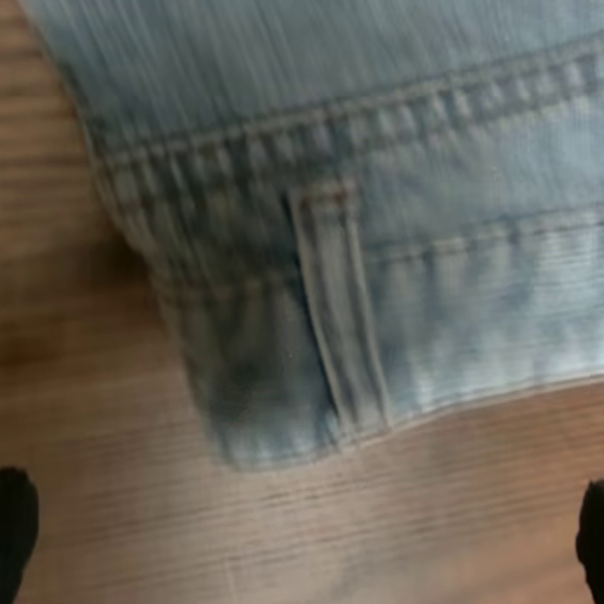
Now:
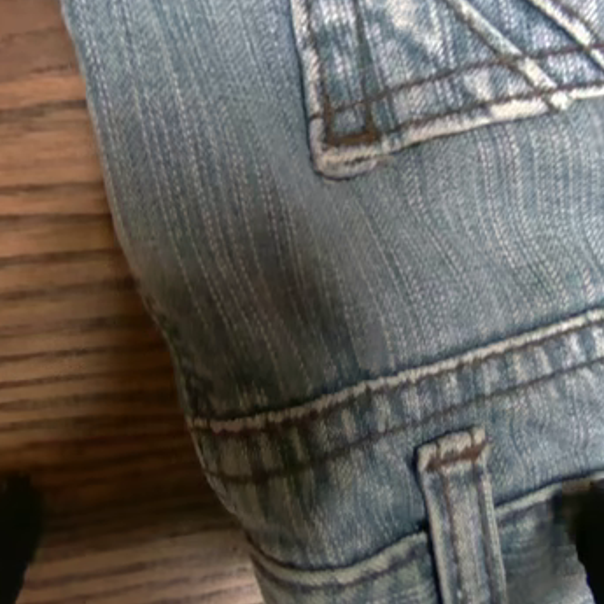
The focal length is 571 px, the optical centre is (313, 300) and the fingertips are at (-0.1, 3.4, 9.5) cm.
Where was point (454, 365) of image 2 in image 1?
[323, 114]
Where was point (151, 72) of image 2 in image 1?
out of view
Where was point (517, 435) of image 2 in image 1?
[387, 187]
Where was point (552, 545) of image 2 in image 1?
[423, 295]
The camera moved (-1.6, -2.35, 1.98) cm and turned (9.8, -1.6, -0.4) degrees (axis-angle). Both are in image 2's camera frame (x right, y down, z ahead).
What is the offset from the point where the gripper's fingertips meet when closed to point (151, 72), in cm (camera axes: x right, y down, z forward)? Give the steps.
In image 1: out of view, so can't triangulate
Depth by eye: about 9.3 cm
Right of the camera = (x - centre x) * depth / focal length = (151 - 313) * 9.3 / 571 = -2.6 cm
Down from the camera = (y - centre y) * depth / focal length = (72 - 300) * 9.3 / 571 = -3.7 cm
From the fingertips = (right, down, depth) - fingertips = (-2.6, -3.7, 9.3) - (-0.1, 3.4, 9.5) = (-2.5, -7.1, -0.2) cm
Is that point where the fingertips would close? no
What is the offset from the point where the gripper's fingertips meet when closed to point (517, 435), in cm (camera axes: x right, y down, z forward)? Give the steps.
In image 1: (387, 187)
Lens distortion: small
Without the rotation = (387, 187) rotated by (-9.8, 1.6, 0.4) degrees = (402, 286)
Shift in y = 286 - 435 = -149 px
Pixels from centre = 286 - 300 = -14 px
Depth = (focal length * move down - pixels from centre * move ahead) / shift = (571 * (-2.35) - (-14) * 1.98) / (-149) = (-1341.85 - (-27.72)) / (-149) = -1314.13 / (-149) = 8.8 cm
Right of the camera = (x - centre x) * depth / focal length = (517 - 313) * 8.8 / 571 = 3.1 cm
Down from the camera = (y - centre y) * depth / focal length = (435 - 300) * 8.8 / 571 = 2.1 cm
From the fingertips = (right, down, depth) - fingertips = (3.1, 2.1, 8.8) - (-0.1, 3.4, 9.5) = (3.2, -1.3, -0.7) cm
Is that point where the fingertips would close? maybe
